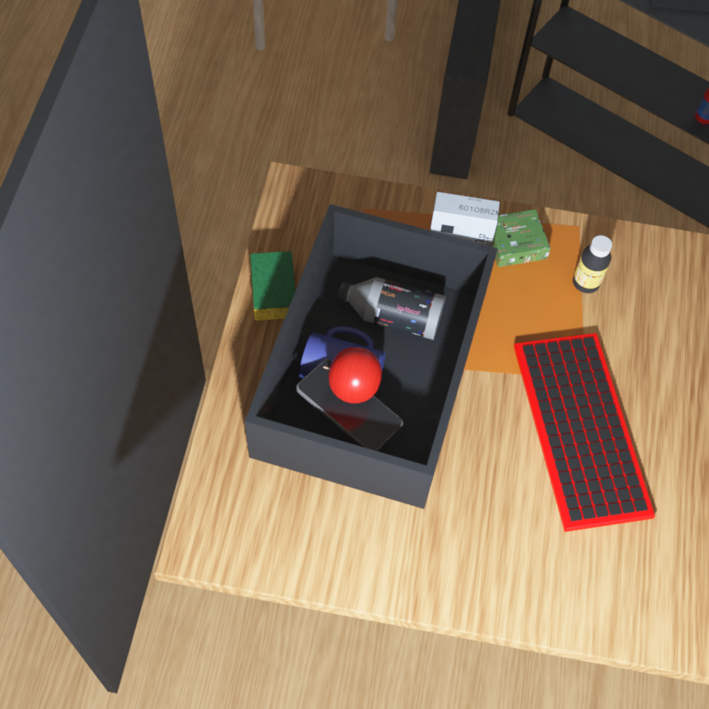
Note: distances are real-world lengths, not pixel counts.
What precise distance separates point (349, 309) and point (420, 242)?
0.506ft

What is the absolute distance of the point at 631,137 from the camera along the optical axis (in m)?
2.994

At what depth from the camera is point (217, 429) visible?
155.5 cm

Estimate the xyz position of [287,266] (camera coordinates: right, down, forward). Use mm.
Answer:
(-103, -135, 1651)

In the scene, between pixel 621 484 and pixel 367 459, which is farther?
pixel 621 484

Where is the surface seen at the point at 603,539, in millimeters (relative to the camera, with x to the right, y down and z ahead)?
(347, 258, 1494)

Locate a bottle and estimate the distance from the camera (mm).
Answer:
(593, 265), 1631 mm

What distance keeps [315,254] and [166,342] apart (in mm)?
635

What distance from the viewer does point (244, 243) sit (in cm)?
277.7

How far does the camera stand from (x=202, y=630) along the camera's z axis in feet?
7.490

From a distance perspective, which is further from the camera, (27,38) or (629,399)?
(27,38)

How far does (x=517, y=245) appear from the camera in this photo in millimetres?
1695

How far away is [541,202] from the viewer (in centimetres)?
287.9

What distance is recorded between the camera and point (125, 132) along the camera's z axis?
5.251 feet

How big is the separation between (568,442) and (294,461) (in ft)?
1.298

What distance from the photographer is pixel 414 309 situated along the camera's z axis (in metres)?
1.587

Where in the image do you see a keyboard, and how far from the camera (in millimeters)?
(583, 433), 1554 millimeters

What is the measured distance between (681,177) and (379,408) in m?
1.761

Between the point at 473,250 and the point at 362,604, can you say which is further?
the point at 473,250
